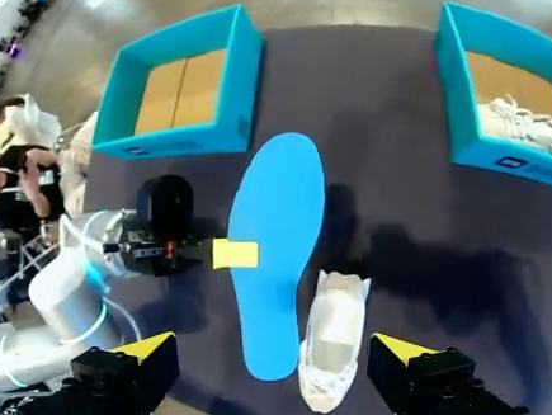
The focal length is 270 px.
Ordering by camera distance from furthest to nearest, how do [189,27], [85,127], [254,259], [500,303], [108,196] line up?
[85,127], [108,196], [189,27], [500,303], [254,259]

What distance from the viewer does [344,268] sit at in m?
0.469

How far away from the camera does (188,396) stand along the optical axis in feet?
1.746

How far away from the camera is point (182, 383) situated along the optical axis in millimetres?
541

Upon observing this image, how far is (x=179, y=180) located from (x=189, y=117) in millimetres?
371

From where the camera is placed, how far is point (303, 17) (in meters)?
1.429

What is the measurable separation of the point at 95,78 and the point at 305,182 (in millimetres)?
2918

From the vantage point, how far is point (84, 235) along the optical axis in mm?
276

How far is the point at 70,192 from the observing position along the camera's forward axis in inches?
40.78

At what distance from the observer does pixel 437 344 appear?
1.303 feet

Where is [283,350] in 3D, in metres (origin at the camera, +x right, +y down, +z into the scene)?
(0.008, 0.143, 0.239)

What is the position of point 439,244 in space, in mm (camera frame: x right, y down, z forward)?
(301, 59, 422)

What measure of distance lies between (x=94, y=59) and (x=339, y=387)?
11.162ft

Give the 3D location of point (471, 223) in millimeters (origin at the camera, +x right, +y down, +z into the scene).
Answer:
(368, 19, 405)

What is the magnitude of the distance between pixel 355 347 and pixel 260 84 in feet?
1.812

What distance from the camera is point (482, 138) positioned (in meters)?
0.292

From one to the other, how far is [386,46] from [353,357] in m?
0.620

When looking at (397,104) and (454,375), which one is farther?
(397,104)

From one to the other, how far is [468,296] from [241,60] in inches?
25.03

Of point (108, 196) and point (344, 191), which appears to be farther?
point (108, 196)

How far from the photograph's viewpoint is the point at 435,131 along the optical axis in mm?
441

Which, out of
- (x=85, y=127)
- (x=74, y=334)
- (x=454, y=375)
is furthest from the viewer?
(x=85, y=127)

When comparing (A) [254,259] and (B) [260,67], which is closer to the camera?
(A) [254,259]
